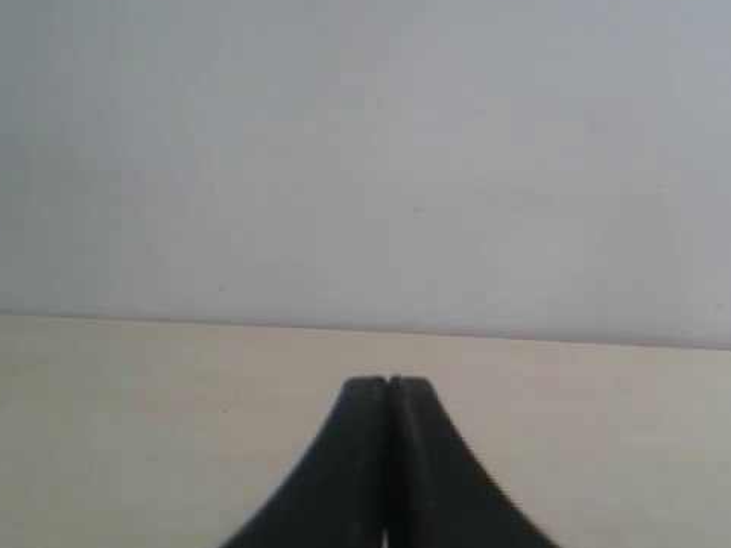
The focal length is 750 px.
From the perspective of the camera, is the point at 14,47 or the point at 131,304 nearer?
the point at 14,47

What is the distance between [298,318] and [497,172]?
243 millimetres

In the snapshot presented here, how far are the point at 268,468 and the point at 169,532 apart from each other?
0.083 metres

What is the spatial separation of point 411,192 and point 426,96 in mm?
91

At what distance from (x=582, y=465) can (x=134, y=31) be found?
1.640ft

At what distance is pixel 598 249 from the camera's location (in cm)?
74.0

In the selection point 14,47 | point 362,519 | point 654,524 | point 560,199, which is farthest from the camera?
point 560,199

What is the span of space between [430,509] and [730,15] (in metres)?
0.701

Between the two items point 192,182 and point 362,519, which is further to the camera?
point 192,182

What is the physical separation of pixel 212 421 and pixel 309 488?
1.652ft

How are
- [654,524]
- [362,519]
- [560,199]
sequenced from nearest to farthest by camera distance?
[362,519] < [654,524] < [560,199]

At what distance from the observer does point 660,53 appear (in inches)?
26.05

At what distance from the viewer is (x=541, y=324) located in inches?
30.37

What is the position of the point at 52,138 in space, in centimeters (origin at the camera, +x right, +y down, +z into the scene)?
(-27.5, -11.9, 66.4)

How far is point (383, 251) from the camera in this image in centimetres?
72.7

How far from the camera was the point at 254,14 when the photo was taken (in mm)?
629

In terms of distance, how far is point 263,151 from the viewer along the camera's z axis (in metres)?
0.679

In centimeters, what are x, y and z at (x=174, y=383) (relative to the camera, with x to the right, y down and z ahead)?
(-15.4, 8.8, 61.6)

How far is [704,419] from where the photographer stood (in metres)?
0.634

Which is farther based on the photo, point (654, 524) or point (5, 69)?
point (5, 69)

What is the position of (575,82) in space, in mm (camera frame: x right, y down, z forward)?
(190, -174, 668)

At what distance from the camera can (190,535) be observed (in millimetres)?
455

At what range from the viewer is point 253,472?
0.514 metres
